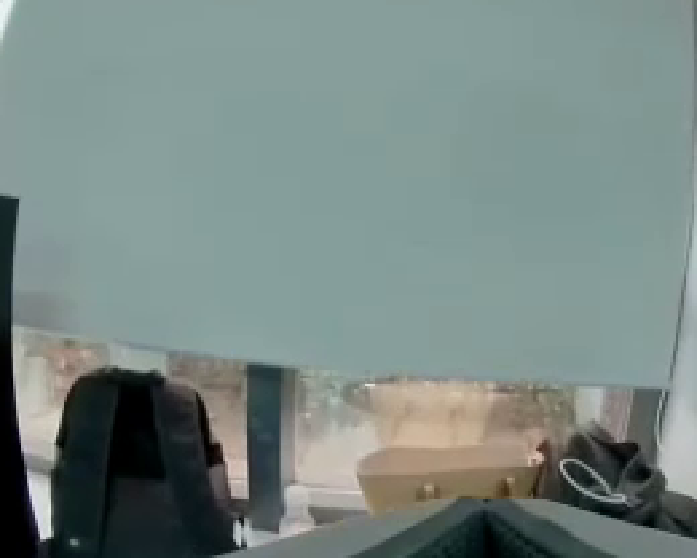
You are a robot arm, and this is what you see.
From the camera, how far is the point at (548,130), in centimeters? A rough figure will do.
71 cm

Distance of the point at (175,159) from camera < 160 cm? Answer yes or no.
Yes

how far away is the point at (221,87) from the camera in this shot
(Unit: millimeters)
767 mm

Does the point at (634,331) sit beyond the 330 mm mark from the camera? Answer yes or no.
Yes

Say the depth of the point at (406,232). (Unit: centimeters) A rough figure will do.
74 cm

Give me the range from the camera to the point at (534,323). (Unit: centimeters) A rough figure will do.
71 cm

